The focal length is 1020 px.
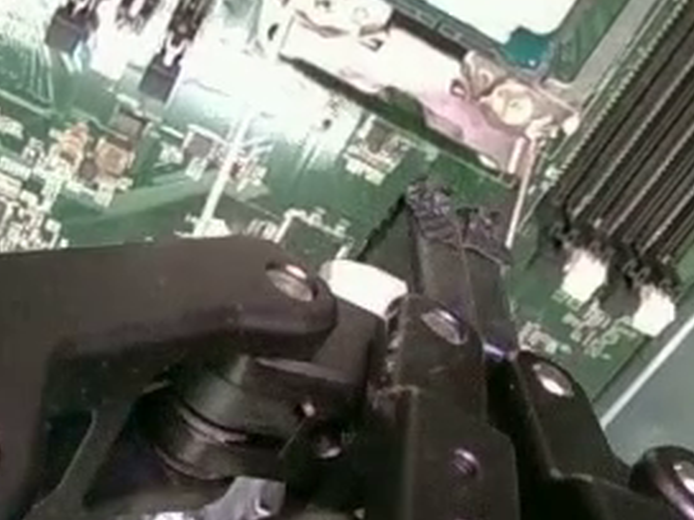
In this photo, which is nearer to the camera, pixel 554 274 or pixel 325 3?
pixel 325 3

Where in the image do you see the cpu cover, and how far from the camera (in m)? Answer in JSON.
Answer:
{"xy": [409, 67], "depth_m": 0.217}

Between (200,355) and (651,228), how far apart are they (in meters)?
0.16

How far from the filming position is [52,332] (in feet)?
0.28

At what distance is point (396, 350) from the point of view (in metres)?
0.11

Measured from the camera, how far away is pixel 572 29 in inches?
8.49

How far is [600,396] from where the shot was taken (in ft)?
0.88

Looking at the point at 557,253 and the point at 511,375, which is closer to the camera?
the point at 511,375

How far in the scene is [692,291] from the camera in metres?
0.25

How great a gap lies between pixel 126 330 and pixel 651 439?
0.18 m

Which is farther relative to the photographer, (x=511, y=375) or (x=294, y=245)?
(x=294, y=245)

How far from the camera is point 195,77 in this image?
8.92 inches

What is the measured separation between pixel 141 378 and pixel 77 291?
0.01 m

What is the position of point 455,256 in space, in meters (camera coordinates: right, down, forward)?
(0.016, 0.000, 0.148)

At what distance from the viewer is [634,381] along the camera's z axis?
0.852 ft

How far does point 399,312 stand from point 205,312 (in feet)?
0.10

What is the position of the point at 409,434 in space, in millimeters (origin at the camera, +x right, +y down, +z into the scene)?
(6, 16, 92)

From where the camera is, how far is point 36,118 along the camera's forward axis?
0.763 ft
